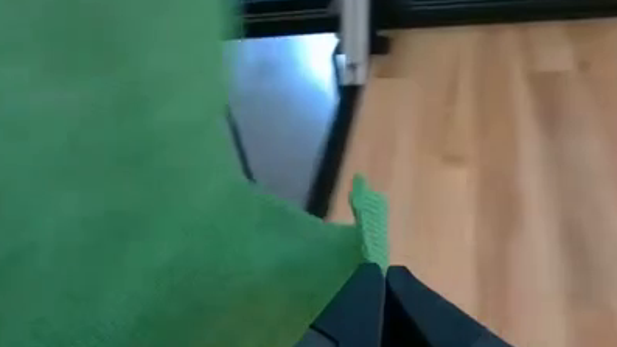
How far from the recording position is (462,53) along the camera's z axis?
48.3cm

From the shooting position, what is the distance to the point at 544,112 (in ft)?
1.283

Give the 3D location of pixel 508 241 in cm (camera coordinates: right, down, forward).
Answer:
(12.4, 4.2, 30.3)

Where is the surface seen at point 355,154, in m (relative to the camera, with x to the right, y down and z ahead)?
(0.037, -0.014, 0.396)

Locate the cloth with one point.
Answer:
(126, 243)

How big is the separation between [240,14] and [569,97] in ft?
1.248

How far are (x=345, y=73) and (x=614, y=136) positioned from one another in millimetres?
234

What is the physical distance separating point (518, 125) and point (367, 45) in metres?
0.175

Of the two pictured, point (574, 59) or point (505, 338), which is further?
point (574, 59)

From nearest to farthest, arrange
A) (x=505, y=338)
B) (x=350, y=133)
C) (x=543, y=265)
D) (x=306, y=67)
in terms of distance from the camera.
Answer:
(x=505, y=338) < (x=543, y=265) < (x=350, y=133) < (x=306, y=67)

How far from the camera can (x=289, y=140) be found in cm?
42.7

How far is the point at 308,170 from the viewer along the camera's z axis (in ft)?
1.288

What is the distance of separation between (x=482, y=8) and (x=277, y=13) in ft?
0.763

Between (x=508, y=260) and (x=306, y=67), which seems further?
(x=306, y=67)

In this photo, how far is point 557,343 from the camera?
0.247 metres

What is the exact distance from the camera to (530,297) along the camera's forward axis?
0.884 feet

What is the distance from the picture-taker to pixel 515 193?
0.332 meters

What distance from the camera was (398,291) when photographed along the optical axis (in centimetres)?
8.8
